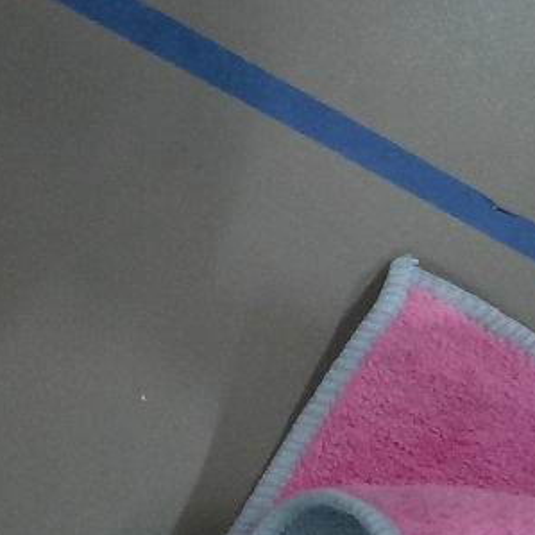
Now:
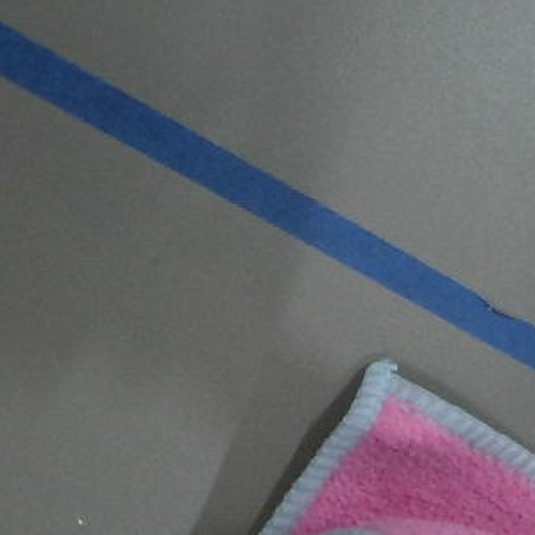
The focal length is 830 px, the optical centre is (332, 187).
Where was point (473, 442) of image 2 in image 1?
[487, 326]
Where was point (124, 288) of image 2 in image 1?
[172, 191]
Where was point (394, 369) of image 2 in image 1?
[415, 262]
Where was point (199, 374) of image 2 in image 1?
[242, 268]
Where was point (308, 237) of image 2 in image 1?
[333, 144]
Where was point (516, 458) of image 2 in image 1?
[525, 340]
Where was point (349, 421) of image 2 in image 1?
[379, 307]
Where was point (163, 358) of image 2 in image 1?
[210, 253]
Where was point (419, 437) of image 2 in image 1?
[438, 321]
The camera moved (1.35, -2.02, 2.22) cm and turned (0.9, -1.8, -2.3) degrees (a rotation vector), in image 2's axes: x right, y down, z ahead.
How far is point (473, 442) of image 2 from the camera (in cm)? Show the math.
Same point in image 1: (487, 326)
Lens distortion: small
With the camera's turn undone = (487, 326) rotated by (-0.9, 1.8, 2.3) degrees = (509, 347)
Parallax in y = 347 - 442 = -95 px
Pixels from centre = 347 - 187 = 160 px
Depth = (focal length · move down - pixels from centre · move ahead) / parallax = (830 · (-2.02) - 160 · 2.22) / (-95) = (-1676.6 - 355.2) / (-95) = -2031.8 / (-95) = 21.4 cm
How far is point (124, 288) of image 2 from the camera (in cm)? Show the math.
Same point in image 1: (172, 191)
Lens distortion: small
With the camera's turn undone = (172, 191) rotated by (-0.9, 1.8, 2.3) degrees = (199, 198)
Parallax in y = 198 - 288 = -90 px
Pixels from centre = 198 - 187 = 11 px
Depth = (focal length · move down - pixels from centre · move ahead) / parallax = (830 · (-2.02) - 11 · 2.22) / (-90) = (-1676.6 - 24.42) / (-90) = -1701.02 / (-90) = 18.9 cm
